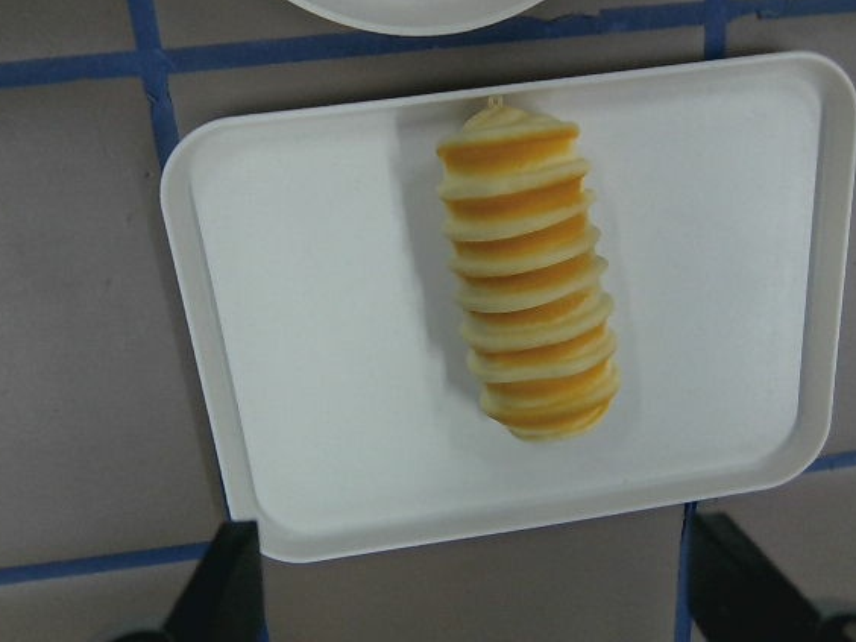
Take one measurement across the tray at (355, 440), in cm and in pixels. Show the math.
Physical size ≈ 31.0 cm
Opposite edges: (194, 348), (842, 270)
Apparent size = sqrt((842 - 194)^2 + (348 - 270)^2) = 653 px
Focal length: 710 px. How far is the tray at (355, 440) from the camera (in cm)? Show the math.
Distance from the camera = focal length * physical size / apparent size = 710 * 31.0 / 653 = 33.7 cm
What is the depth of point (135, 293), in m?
0.317
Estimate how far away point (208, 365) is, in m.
0.323
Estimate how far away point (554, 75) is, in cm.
30.6
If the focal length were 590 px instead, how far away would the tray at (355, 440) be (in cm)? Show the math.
Distance from the camera = focal length * physical size / apparent size = 590 * 31.0 / 653 = 28.0 cm
